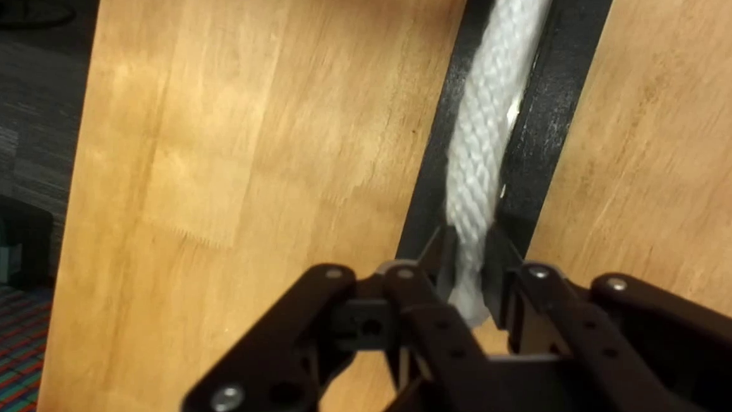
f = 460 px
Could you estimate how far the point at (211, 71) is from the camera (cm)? Looks like 33cm.
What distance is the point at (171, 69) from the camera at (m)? I'd estimate 0.34m.
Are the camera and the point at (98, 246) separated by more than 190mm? yes
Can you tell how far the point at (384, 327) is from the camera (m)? About 0.12m from the camera.
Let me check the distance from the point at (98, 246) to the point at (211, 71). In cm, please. Approximately 17cm.
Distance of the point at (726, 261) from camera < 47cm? yes
